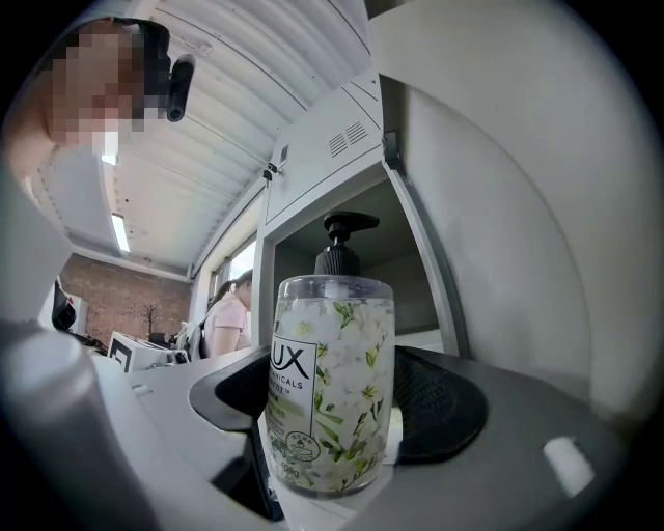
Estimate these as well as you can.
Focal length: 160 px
The range from the camera to the point at (429, 250) is 11 cm.
Relative to the camera, the pump bottle at (330, 384) sits at a depth of 6 cm.
In this image, the depth of the point at (279, 206) is roughly 28 cm.
The nearer to the camera, of the point at (451, 201) and the point at (240, 192), is the point at (451, 201).
